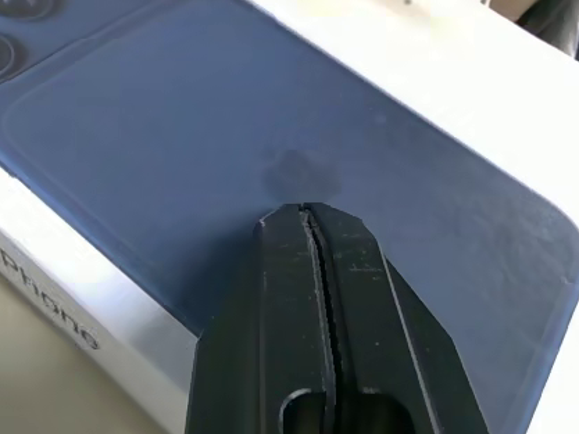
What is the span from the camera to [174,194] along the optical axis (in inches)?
4.23

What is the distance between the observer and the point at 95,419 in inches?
4.05

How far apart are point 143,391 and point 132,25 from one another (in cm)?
9.0

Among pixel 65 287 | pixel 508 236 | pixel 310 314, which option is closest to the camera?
pixel 310 314

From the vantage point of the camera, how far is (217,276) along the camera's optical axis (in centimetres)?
10.1

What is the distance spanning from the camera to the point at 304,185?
0.118m

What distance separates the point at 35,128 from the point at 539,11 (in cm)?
95.1

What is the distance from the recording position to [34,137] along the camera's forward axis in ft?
0.353

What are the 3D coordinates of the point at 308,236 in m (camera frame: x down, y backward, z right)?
(0.003, -0.080, 0.003)

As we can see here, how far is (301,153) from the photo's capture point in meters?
0.123

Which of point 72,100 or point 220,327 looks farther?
point 72,100

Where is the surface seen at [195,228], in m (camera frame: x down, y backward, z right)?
(0.002, -0.104, -0.018)

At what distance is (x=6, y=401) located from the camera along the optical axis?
0.101 metres

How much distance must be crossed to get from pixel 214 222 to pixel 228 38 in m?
0.061

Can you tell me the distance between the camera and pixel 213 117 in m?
0.123

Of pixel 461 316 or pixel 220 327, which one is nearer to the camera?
pixel 220 327

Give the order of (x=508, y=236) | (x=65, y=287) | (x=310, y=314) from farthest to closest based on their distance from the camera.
(x=508, y=236)
(x=65, y=287)
(x=310, y=314)

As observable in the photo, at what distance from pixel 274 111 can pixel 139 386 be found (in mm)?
68

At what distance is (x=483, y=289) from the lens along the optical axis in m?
0.116

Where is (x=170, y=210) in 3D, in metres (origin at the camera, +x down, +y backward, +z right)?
(-0.001, -0.105, -0.023)

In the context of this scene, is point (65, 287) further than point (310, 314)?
Yes

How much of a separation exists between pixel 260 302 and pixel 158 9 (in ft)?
0.348
